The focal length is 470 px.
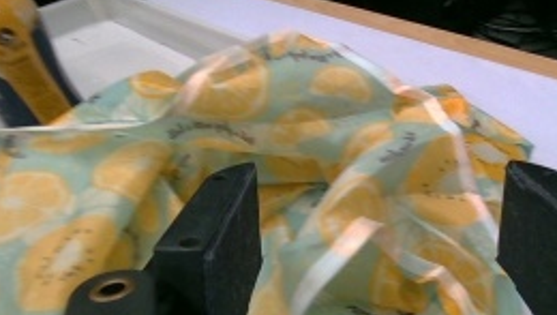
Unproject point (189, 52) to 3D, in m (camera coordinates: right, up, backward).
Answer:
(-0.090, 0.109, -0.502)

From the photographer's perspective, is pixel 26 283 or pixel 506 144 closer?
pixel 26 283

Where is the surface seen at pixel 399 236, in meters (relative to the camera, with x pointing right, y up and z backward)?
(0.055, -0.036, -0.206)

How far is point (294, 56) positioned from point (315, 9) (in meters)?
0.335

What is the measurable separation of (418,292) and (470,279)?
30 mm

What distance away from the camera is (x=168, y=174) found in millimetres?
274

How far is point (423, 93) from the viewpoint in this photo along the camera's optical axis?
24.3 cm

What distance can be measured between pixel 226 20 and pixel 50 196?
38.0 cm

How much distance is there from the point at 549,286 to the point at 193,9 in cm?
60.7

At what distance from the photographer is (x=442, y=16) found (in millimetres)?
1680

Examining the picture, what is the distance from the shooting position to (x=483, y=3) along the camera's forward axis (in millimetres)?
1862

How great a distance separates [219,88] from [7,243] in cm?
12.0

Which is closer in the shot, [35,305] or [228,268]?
[228,268]

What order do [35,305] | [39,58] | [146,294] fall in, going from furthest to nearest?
[39,58] → [35,305] → [146,294]

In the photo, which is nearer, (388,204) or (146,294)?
(146,294)

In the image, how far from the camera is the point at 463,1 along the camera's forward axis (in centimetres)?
178.7

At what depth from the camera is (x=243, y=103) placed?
25.3cm

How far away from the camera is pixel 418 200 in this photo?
0.690 feet

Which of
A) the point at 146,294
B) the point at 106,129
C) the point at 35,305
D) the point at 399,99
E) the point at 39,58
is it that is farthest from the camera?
the point at 39,58

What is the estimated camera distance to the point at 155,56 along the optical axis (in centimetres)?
51.8

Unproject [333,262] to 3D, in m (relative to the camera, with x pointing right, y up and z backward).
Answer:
(0.019, -0.036, -0.159)

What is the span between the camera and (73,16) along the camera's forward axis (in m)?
0.608

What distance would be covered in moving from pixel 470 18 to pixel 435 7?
0.241 meters
